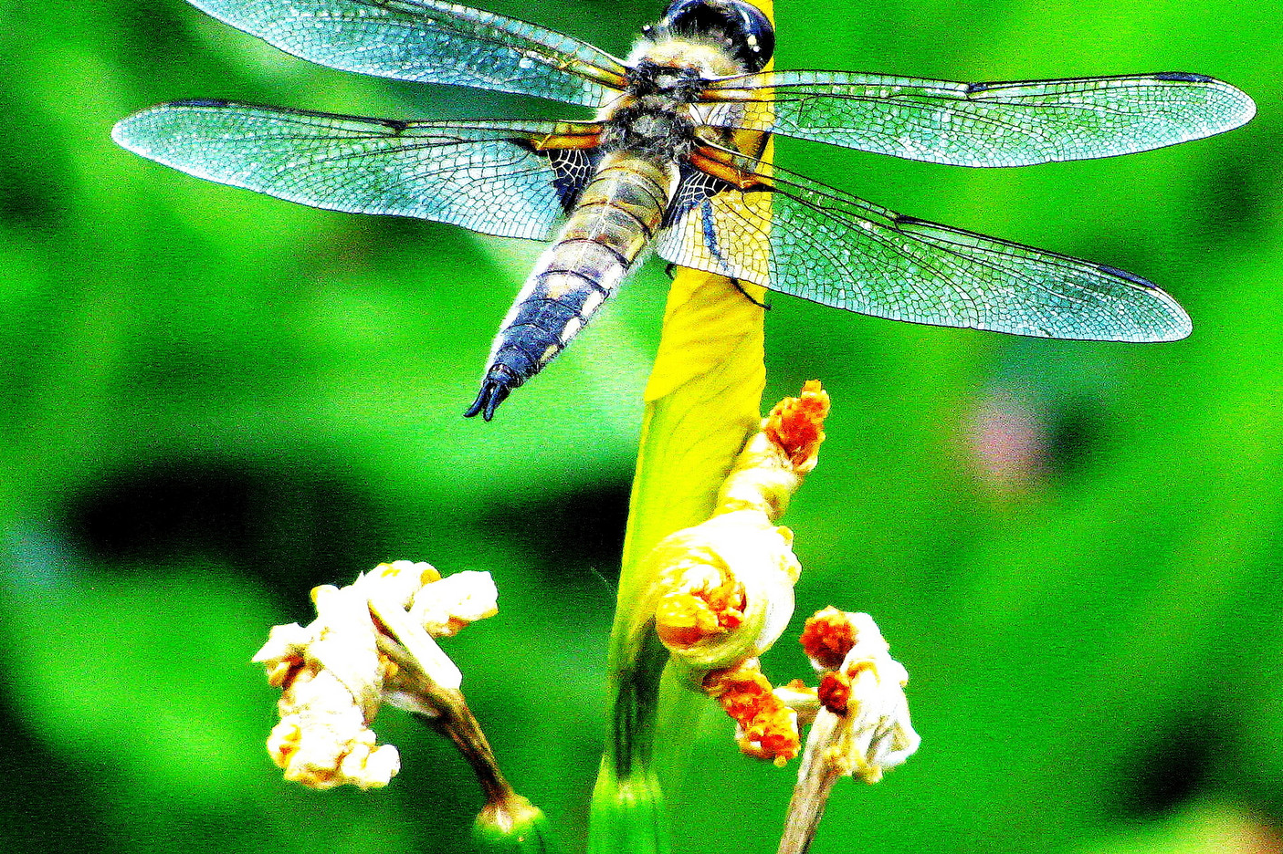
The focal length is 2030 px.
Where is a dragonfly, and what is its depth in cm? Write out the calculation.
Pixel: (652, 150)
Endpoints: (122, 123), (1181, 308)
Size in pixels = sqrt((1181 - 122)**2 + (308 - 123)**2) = 1075 px
Real size ~ 8.0 cm
Distance from the camera = focal length * real size / size in pixels = 2030 * 8.0 / 1075 = 15.1 cm
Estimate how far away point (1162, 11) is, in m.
0.168
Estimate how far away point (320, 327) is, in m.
0.173
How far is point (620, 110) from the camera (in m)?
0.153
